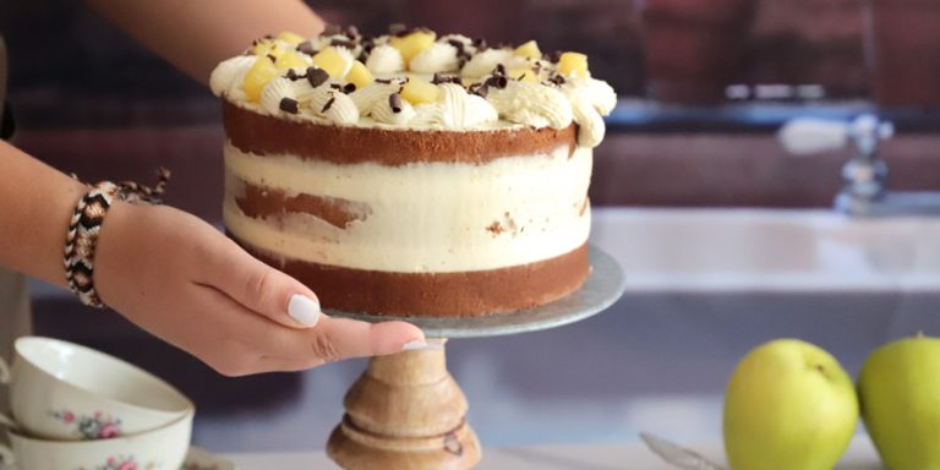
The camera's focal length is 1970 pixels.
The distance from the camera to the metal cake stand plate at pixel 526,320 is 102.7 cm.
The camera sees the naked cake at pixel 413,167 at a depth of 100.0 cm.
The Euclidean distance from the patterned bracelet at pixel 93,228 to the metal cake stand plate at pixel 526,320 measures 22.9 cm.
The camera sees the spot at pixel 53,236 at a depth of 97.1 cm.
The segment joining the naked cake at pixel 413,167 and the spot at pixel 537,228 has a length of 8.2 cm.
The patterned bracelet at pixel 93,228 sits 95.9 cm from the camera.
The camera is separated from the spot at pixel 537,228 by 103.9 cm.
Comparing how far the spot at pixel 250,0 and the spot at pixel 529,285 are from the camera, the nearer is the spot at pixel 529,285.
